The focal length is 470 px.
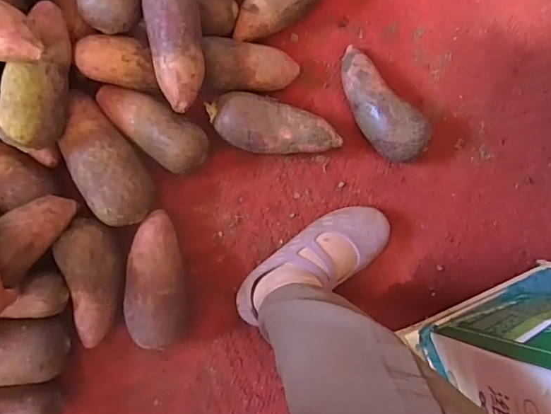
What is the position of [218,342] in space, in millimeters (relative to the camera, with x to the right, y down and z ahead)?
(-79, 189, 668)

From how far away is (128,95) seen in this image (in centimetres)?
62.5

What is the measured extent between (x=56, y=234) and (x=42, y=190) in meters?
0.066

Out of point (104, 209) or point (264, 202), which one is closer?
point (104, 209)

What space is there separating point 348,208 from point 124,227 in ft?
1.003

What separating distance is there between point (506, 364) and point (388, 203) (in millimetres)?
313

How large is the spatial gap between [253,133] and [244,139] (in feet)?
0.048

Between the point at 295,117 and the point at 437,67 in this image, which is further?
the point at 437,67

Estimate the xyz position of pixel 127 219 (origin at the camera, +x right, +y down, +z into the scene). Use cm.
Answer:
(-18.6, 1.6, 60.4)

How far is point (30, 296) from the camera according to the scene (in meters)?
0.571

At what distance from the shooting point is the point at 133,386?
0.651 m

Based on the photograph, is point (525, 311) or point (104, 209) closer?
point (525, 311)

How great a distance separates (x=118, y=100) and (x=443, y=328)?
1.661ft

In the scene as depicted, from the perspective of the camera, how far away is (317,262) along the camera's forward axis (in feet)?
1.999

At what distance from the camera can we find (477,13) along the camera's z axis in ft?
2.415

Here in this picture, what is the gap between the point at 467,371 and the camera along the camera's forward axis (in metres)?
0.518

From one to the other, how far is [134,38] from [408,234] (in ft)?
1.536

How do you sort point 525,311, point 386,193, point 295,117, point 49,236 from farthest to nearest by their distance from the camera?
point 386,193
point 295,117
point 49,236
point 525,311

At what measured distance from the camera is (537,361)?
396mm

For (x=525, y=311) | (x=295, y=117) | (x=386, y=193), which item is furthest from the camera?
(x=386, y=193)

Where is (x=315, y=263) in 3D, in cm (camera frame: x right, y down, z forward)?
(5.2, 7.3, 60.9)

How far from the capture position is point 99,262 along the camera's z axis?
0.595 m

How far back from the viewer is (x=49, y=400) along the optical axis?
588mm
